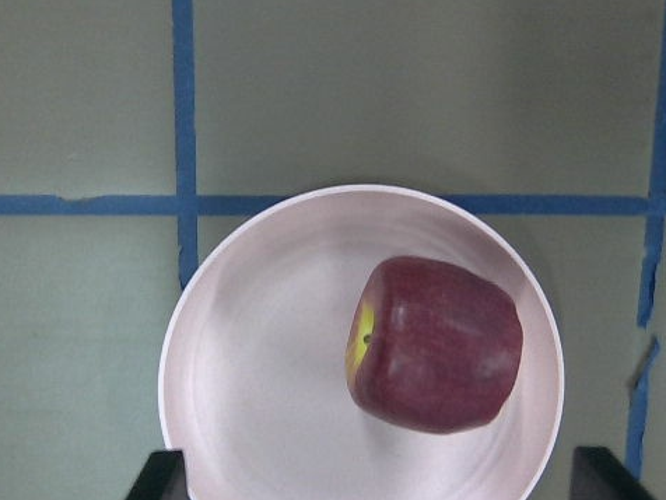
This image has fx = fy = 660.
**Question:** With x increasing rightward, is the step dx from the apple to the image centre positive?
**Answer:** no

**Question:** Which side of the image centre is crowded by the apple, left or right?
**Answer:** right

